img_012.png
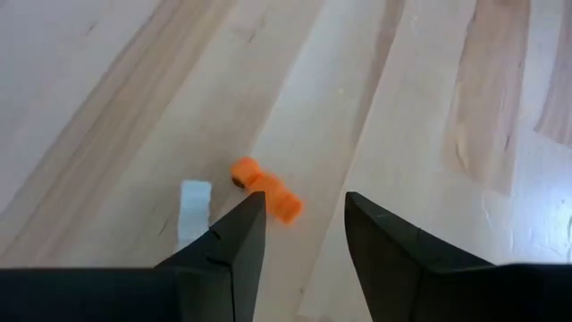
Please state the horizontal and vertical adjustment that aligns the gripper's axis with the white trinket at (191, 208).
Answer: Approximately 4 cm left and 0 cm up.
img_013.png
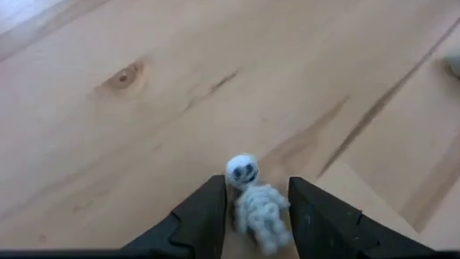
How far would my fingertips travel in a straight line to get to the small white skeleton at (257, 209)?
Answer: 1 cm.
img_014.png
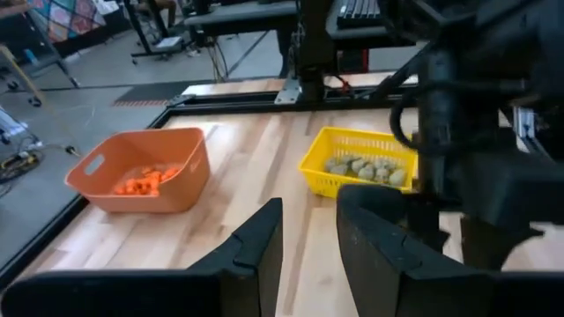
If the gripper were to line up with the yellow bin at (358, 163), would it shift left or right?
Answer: It's right for the yellow bin at (358, 163).
